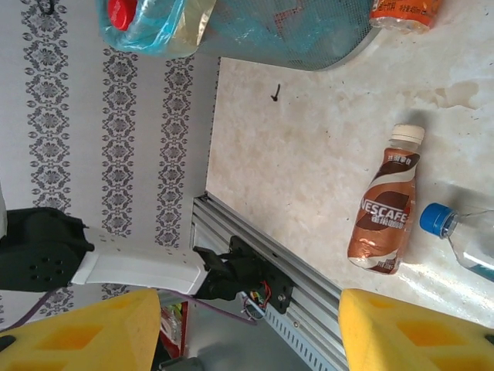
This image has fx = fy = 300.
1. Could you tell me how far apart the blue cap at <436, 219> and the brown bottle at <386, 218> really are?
around 4.6 centimeters
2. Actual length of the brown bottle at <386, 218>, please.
around 16.1 centimeters
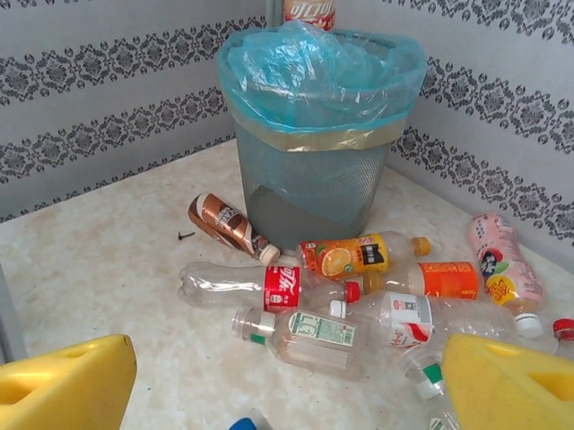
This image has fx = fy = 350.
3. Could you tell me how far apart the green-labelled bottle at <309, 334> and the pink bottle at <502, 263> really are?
around 30.1 centimeters
